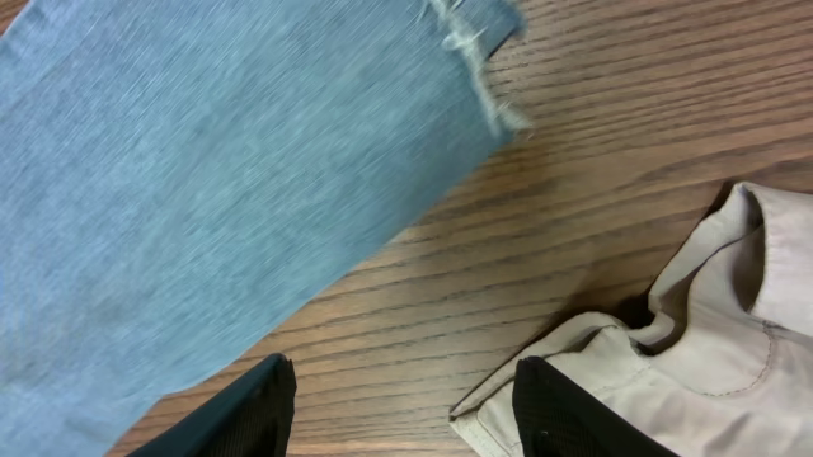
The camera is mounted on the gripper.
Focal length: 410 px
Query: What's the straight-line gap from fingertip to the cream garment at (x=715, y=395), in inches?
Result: roughly 4.8 inches
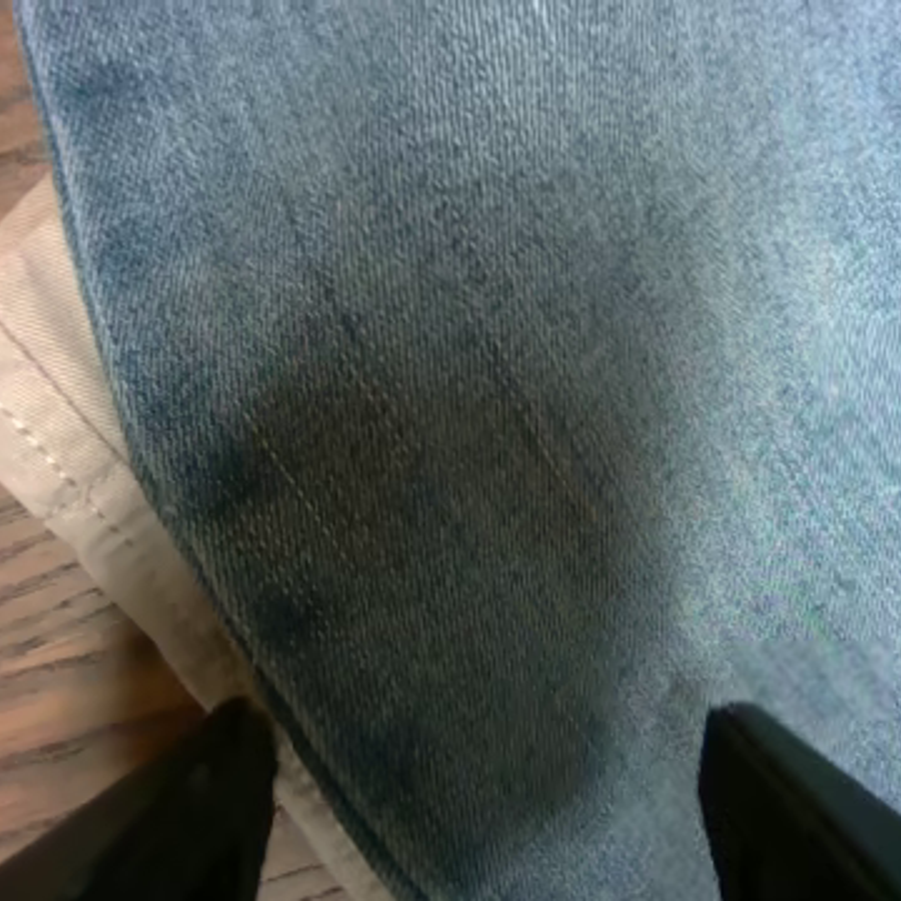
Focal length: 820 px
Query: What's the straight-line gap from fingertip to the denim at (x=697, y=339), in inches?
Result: roughly 2.3 inches
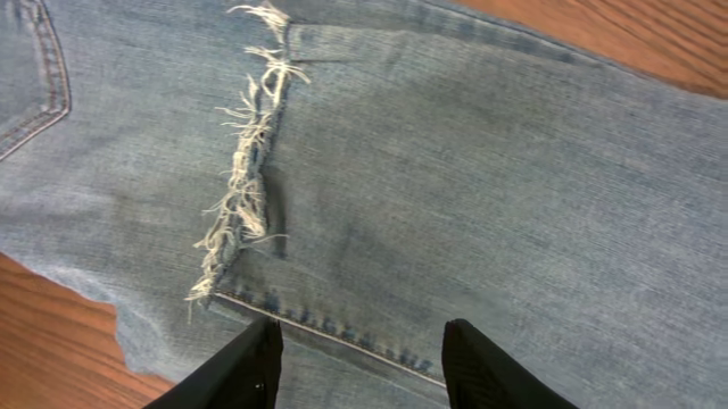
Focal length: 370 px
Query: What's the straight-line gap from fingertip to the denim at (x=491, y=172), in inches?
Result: roughly 5.3 inches
